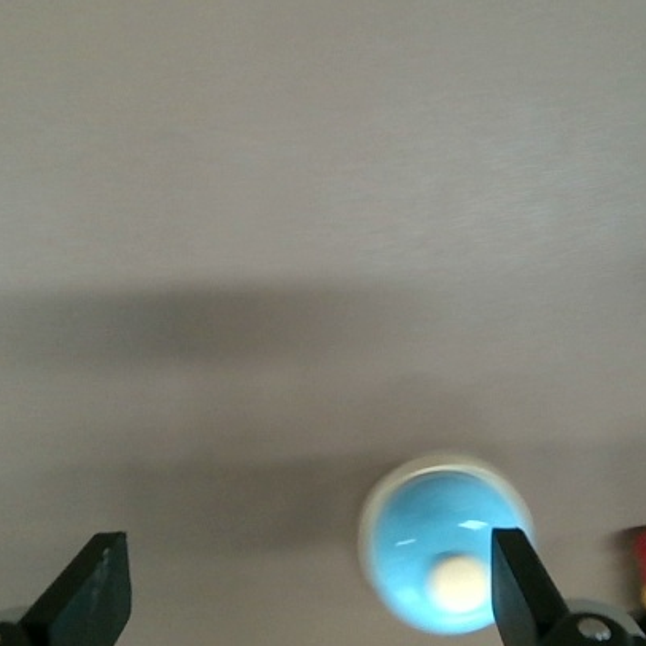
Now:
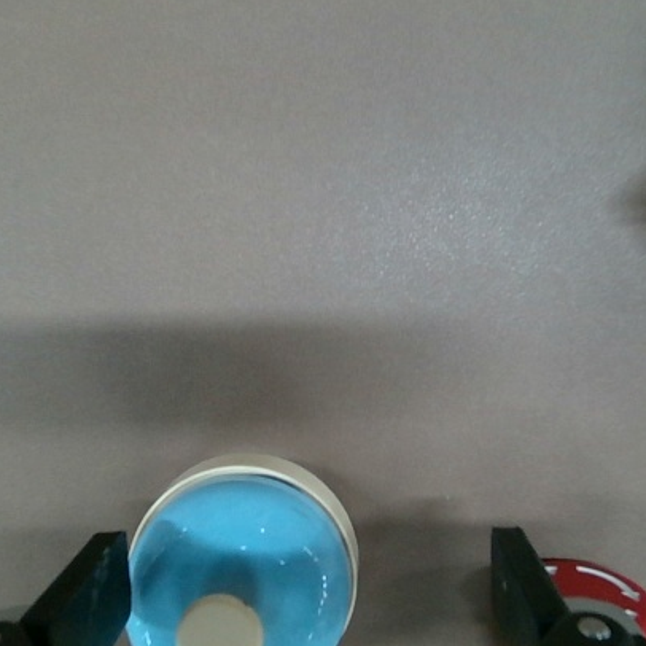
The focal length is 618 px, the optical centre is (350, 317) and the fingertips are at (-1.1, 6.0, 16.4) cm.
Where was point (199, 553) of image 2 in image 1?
[430, 525]
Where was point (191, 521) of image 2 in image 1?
[416, 504]
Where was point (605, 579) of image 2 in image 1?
out of view
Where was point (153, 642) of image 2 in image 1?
[407, 578]
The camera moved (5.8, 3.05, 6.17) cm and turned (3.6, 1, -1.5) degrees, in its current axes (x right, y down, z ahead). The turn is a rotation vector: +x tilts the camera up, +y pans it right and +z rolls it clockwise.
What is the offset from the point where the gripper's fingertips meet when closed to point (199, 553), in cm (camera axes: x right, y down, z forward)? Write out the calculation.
Same point in image 1: (430, 525)
Lens distortion: small
Without the rotation = (430, 525) rotated by (-3.6, -1, 1.5) degrees = (415, 571)
Disparity in x = 415 − 199 = 216 px
Pixels from centre = 415 − 350 = 65 px
Depth = (focal length × move right − pixels from centre × move ahead) / disparity = (618 × 5.8 − 65 × 6.17) / 216 = (3584.4 − 401.05) / 216 = 3183.35 / 216 = 14.7 cm
Right of the camera = (x − centre x) × depth / focal length = (199 − 350) × 14.7 / 618 = -3.6 cm
Down from the camera = (y − centre y) × depth / focal length = (553 − 317) × 14.7 / 618 = 5.6 cm
From the fingertips = (right, down, depth) − fingertips = (-3.6, 5.6, 14.7) − (-1.1, 6.0, 16.4) = (-2.5, -0.4, -1.7) cm
Is that point where the fingertips would close? maybe
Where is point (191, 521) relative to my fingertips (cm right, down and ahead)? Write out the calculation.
Same point in image 1: (416, 504)
Lens distortion: small
Without the rotation = (416, 504) rotated by (-3.6, -1, 1.5) degrees = (401, 548)
Disparity in x = 401 − 191 = 210 px
Pixels from centre = 401 − 350 = 51 px
Depth = (focal length × move right − pixels from centre × move ahead) / disparity = (618 × 5.8 − 51 × 6.17) / 210 = (3584.4 − 314.67) / 210 = 3269.73 / 210 = 15.6 cm
Right of the camera = (x − centre x) × depth / focal length = (191 − 350) × 15.6 / 618 = -4.0 cm
Down from the camera = (y − centre y) × depth / focal length = (521 − 317) × 15.6 / 618 = 5.1 cm
From the fingertips = (right, down, depth) − fingertips = (-4.0, 5.1, 15.6) − (-1.1, 6.0, 16.4) = (-2.9, -0.9, -0.8) cm
Is that point where the fingertips would close? maybe
